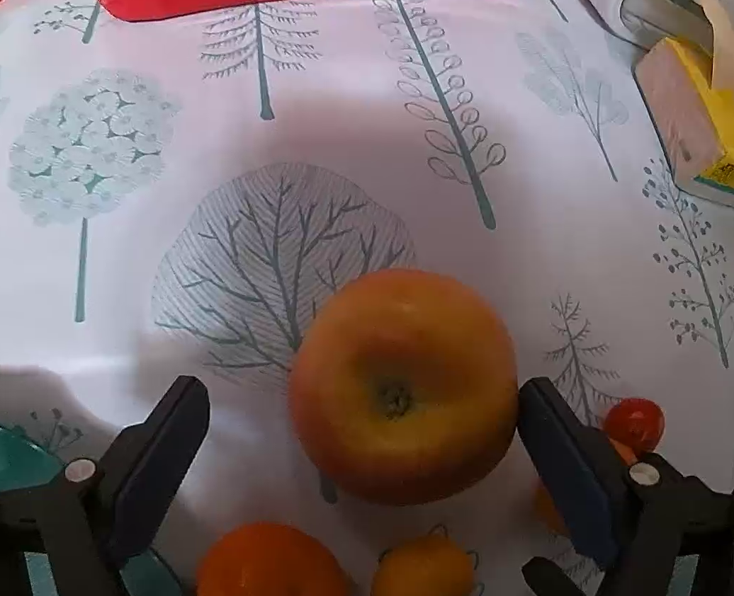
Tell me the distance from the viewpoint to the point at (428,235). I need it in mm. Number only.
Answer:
172
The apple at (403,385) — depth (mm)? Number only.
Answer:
101
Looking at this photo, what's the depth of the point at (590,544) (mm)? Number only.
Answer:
68
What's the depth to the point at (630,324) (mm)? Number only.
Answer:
179
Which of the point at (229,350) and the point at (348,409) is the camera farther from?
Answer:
point at (229,350)
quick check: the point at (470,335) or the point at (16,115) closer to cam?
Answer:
point at (470,335)
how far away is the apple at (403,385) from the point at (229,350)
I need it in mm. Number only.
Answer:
72
